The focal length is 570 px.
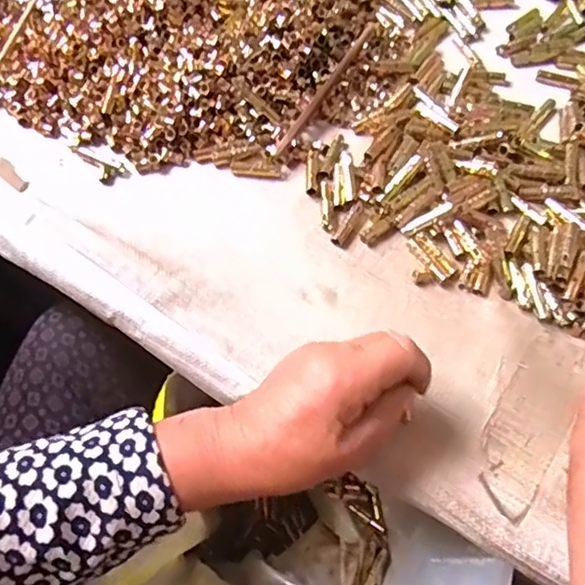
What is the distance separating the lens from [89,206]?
0.438 metres

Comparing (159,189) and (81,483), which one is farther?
(159,189)

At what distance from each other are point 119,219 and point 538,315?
308 millimetres

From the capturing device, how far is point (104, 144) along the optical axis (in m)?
0.465

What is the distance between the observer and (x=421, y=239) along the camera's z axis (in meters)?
0.420

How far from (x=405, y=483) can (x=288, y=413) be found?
0.319 ft

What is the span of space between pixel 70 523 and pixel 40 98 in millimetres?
356

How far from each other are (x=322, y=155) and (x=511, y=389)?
8.93 inches

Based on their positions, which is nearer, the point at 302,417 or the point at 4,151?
the point at 302,417

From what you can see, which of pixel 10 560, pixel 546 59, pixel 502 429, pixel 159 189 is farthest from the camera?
pixel 546 59

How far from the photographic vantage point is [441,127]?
1.507 feet

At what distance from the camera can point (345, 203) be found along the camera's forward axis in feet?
1.428

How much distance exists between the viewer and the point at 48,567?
0.930 feet

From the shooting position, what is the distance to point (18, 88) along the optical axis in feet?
1.611

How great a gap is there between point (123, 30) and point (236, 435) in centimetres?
38.2

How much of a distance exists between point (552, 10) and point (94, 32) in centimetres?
42.6

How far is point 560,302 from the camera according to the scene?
0.392 metres

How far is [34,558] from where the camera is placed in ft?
0.910

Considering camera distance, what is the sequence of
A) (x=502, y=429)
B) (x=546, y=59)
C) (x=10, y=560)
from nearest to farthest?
(x=10, y=560) < (x=502, y=429) < (x=546, y=59)

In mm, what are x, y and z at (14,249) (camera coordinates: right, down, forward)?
(-206, -32, 425)

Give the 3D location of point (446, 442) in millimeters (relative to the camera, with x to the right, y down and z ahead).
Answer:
(95, 93, 353)

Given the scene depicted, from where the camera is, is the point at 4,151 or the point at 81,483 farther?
the point at 4,151

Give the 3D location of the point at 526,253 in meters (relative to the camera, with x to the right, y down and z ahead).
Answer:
(0.165, -0.027, 0.405)
